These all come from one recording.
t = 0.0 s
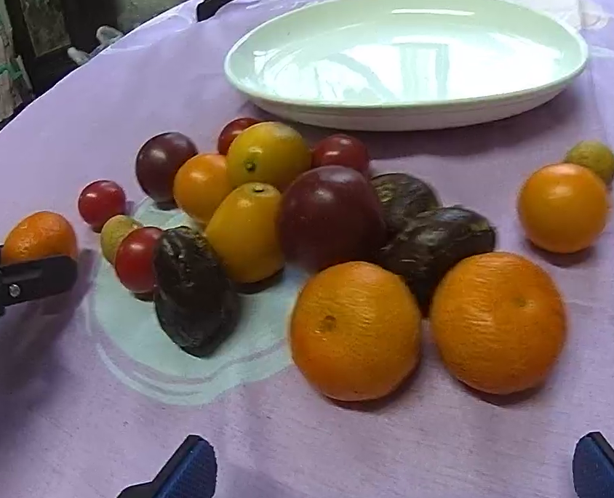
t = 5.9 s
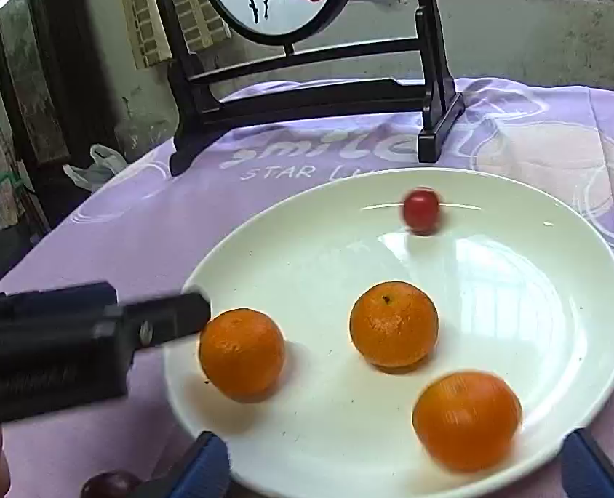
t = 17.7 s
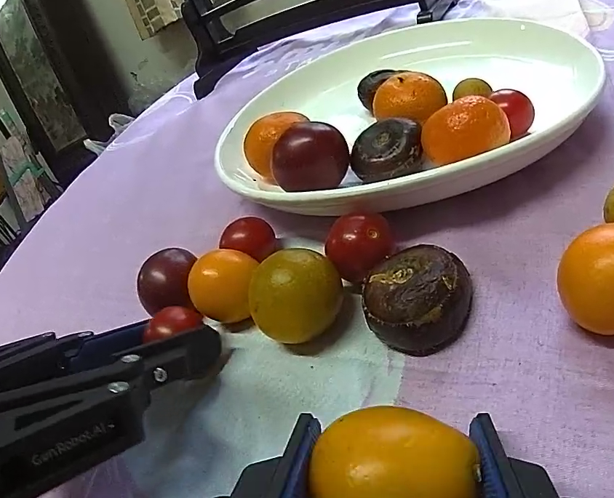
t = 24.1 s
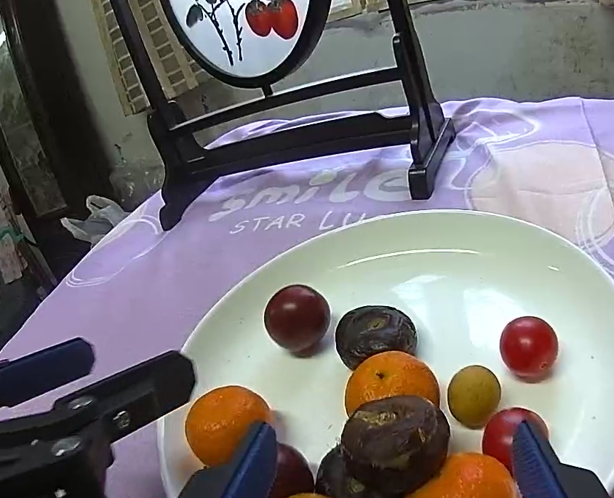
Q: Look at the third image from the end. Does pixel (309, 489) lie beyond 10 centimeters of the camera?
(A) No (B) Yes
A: B
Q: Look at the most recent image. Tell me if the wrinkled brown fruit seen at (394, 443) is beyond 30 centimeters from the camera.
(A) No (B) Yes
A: A
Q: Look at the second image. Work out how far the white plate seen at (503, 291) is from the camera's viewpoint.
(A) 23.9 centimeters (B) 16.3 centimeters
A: A
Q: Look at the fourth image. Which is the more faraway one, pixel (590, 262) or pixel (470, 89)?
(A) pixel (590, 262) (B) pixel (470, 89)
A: B
